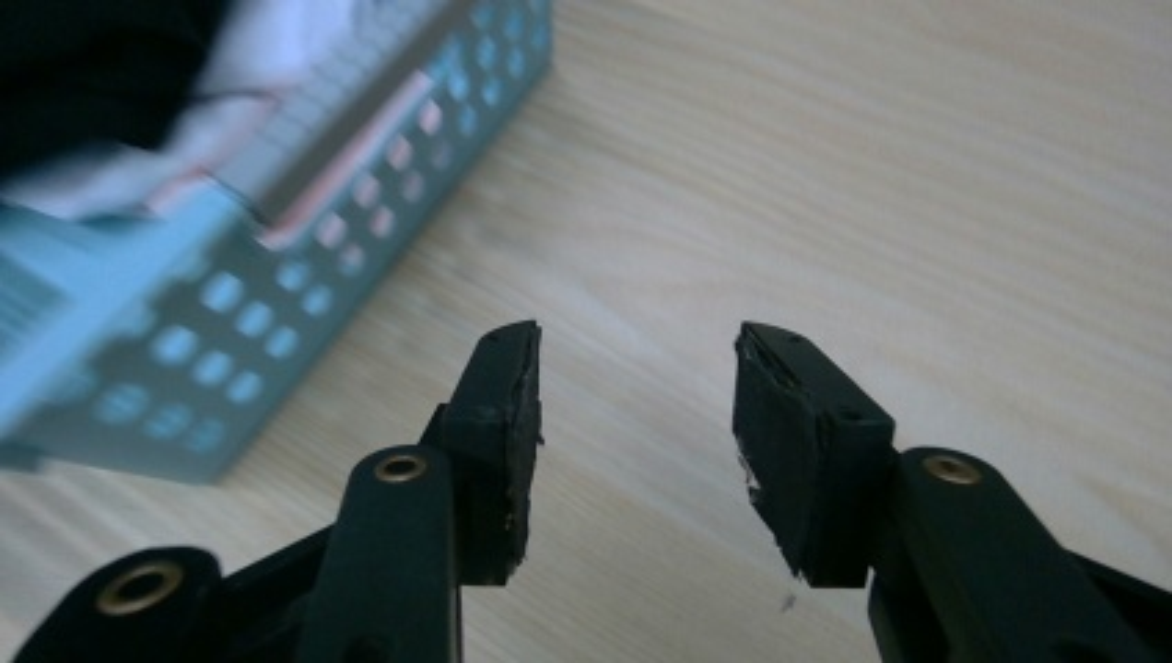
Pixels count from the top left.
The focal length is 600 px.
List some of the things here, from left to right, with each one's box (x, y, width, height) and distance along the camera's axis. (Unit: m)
- black cloth: [0, 0, 232, 177], 0.187 m
- light blue plastic basket: [0, 0, 553, 481], 0.124 m
- white cloth: [0, 0, 384, 221], 0.203 m

